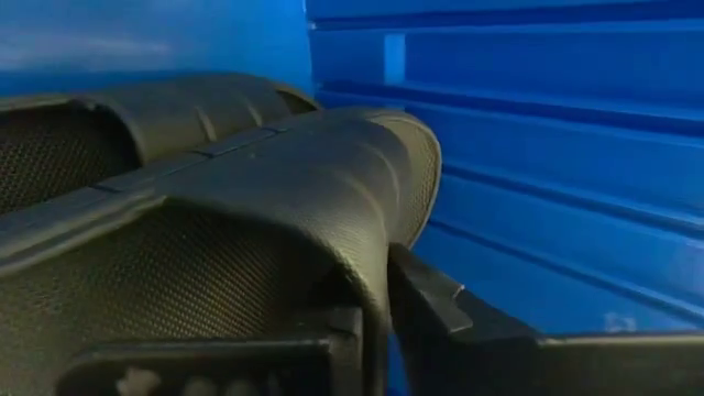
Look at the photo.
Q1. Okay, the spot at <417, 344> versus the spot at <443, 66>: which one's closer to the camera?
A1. spot at <417, 344>

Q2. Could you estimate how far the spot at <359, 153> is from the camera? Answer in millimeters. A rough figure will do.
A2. 105

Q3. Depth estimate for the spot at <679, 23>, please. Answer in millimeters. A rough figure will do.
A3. 98

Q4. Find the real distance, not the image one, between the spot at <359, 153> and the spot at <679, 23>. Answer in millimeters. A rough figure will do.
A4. 95

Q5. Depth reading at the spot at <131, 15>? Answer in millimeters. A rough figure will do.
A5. 132

